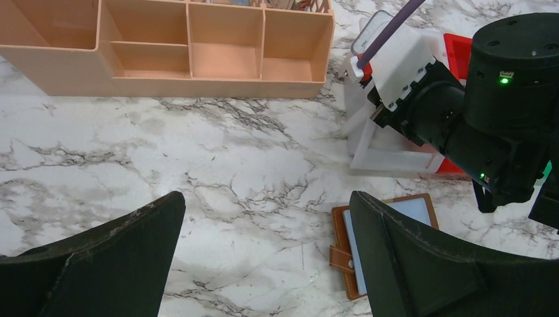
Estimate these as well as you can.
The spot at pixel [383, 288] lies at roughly 10.5 cm from the camera.
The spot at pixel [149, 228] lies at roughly 10.7 cm from the camera.
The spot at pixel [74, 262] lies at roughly 6.8 cm from the camera.
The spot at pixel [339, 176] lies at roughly 37.4 cm from the camera.
